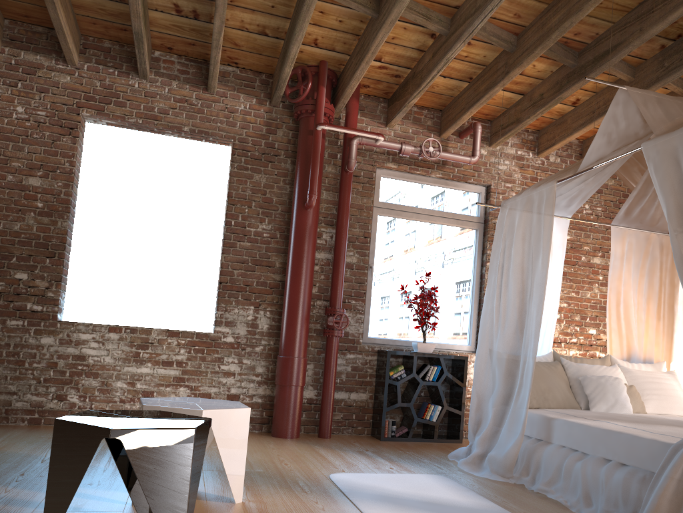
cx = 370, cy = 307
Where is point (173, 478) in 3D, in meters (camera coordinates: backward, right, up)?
(-2.22, -0.74, -0.65)

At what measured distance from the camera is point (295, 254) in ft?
17.5

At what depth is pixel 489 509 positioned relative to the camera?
3245 millimetres

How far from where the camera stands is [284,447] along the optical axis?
15.7ft

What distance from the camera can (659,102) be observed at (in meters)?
3.69

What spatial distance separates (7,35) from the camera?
16.3 feet

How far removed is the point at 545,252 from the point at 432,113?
8.73 ft

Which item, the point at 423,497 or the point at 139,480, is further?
the point at 423,497

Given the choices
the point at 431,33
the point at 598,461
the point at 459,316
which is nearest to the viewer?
the point at 598,461

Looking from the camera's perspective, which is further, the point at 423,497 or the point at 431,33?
the point at 431,33

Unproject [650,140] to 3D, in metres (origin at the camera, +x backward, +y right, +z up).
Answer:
(-3.26, 1.55, 0.92)

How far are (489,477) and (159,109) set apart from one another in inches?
166

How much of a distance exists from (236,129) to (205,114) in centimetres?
31

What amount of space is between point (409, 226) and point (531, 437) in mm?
2676

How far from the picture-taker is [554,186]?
4110 millimetres

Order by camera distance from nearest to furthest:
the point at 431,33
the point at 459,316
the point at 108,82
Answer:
the point at 431,33, the point at 108,82, the point at 459,316

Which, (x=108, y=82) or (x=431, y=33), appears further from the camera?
(x=108, y=82)

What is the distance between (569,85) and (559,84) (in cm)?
16

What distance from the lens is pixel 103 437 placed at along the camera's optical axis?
2.12m

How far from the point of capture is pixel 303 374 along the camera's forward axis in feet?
17.4

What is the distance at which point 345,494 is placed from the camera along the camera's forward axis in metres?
3.36

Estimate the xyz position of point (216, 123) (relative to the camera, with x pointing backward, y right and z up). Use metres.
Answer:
(-5.45, -1.44, 1.70)

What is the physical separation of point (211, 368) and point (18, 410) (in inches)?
61.7
